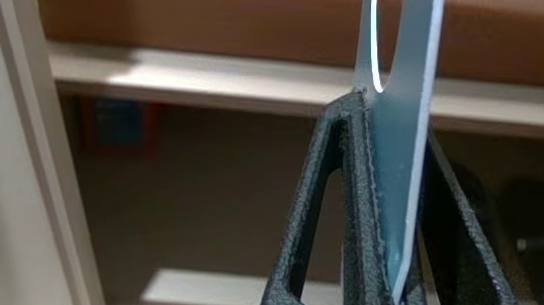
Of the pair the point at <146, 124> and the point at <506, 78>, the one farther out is the point at <146, 124>.
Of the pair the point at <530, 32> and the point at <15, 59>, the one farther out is the point at <530, 32>.
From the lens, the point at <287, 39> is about 24.7 inches away.
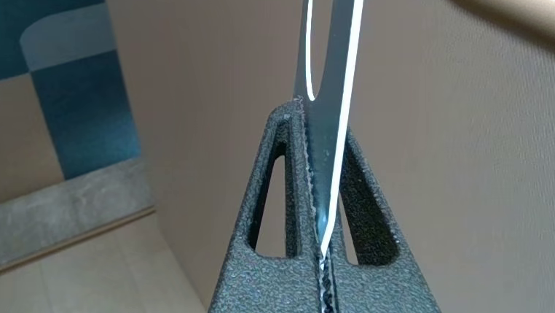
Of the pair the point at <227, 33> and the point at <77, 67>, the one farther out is the point at <77, 67>.
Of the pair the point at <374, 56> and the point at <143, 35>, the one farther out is the point at <143, 35>.
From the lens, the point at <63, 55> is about 77.0 inches away.
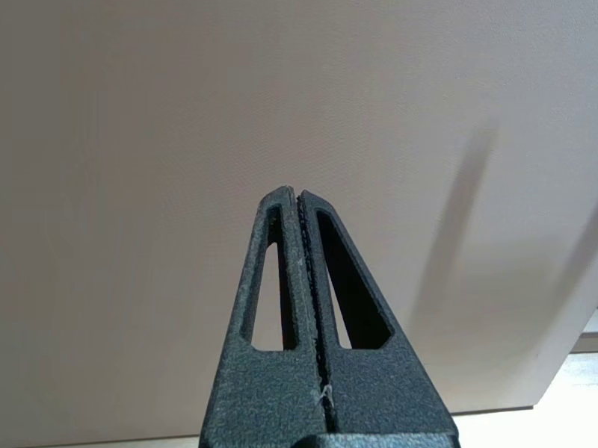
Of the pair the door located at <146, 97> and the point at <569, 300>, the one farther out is the point at <569, 300>.
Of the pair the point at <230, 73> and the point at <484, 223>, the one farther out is the point at <484, 223>.
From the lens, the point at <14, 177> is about 17.5 inches away.
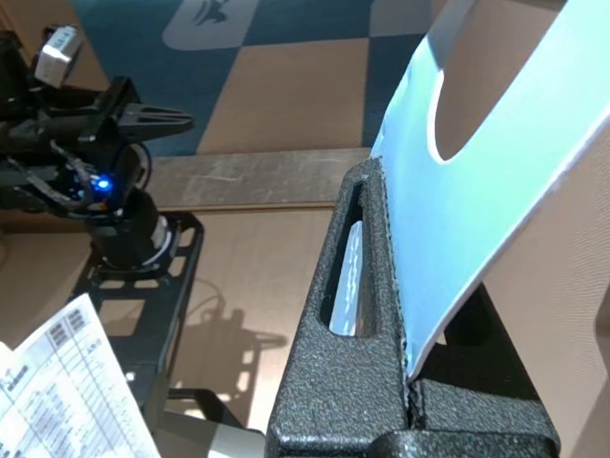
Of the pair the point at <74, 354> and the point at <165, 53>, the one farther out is the point at <165, 53>.
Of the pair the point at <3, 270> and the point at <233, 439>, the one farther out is the point at <3, 270>.
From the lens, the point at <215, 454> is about 30.9 inches away.
